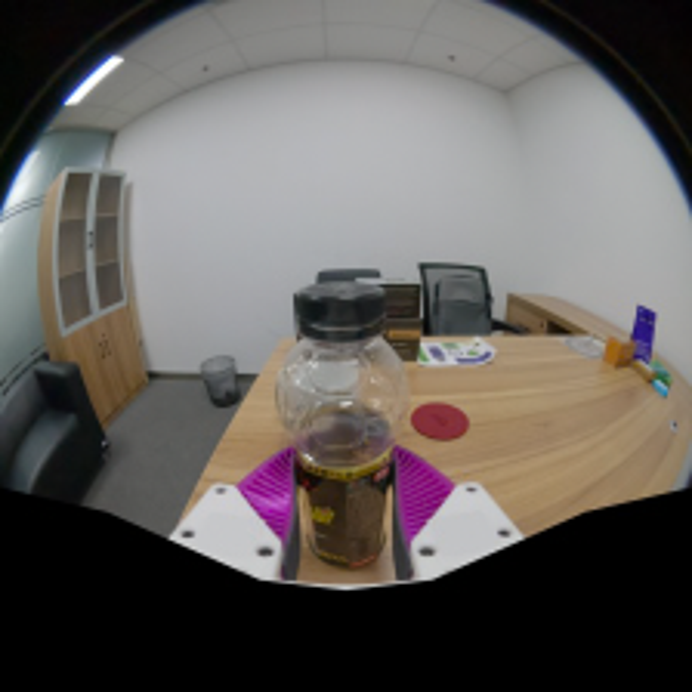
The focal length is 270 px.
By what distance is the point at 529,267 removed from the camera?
68.14 inches

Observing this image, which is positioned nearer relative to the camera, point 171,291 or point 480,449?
point 480,449

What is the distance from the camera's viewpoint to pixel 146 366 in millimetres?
1983

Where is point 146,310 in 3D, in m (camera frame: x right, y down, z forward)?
(-1.706, -0.289, 1.803)

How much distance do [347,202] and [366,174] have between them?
0.238 meters

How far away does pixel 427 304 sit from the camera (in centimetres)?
137.7

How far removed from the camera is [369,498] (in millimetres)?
115

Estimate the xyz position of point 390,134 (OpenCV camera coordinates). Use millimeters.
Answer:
(295, -1439, 1405)

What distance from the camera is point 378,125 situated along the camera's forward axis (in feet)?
4.514

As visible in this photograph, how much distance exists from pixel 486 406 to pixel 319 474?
1.283ft

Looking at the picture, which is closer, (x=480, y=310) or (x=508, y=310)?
(x=480, y=310)

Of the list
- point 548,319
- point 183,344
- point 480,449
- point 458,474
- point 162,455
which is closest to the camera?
point 458,474

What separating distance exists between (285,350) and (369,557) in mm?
543

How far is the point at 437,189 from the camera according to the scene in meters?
1.558

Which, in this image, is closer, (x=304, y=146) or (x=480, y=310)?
(x=480, y=310)

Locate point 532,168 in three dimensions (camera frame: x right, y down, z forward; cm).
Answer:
(145.4, -138.3, 134.9)

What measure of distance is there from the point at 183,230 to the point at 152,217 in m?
0.374

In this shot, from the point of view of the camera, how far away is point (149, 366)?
6.511 ft

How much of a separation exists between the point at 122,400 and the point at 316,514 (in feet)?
7.530

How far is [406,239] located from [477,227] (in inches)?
21.94

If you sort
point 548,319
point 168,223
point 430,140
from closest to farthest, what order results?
point 548,319
point 430,140
point 168,223

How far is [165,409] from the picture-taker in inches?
63.60

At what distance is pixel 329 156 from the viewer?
146.9 centimetres
